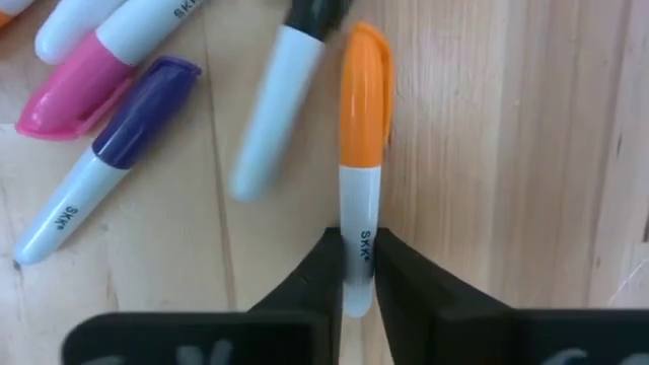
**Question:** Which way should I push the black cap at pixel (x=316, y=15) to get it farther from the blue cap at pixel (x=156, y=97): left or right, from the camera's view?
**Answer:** right

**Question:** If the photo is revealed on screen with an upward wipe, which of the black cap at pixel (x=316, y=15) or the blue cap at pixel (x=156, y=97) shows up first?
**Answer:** the blue cap

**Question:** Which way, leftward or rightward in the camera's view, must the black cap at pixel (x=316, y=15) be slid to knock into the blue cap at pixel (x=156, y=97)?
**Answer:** leftward

